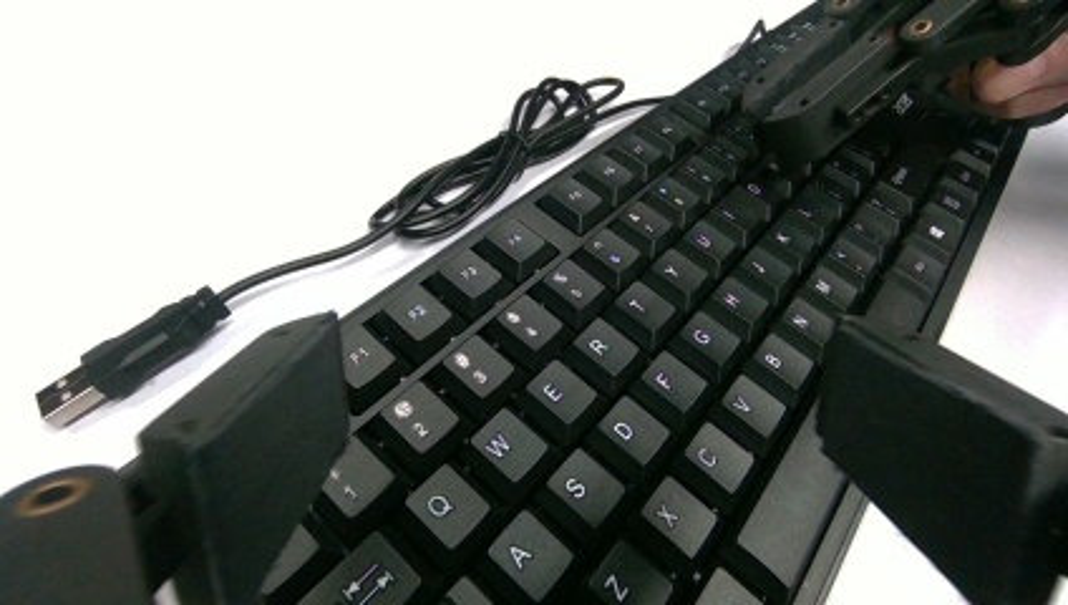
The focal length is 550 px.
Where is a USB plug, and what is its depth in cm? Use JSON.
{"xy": [132, 356], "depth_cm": 13.6}
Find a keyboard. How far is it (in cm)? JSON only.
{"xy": [583, 462], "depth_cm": 12.4}
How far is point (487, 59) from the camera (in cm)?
26.5
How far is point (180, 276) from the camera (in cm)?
16.4
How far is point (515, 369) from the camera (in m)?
0.136
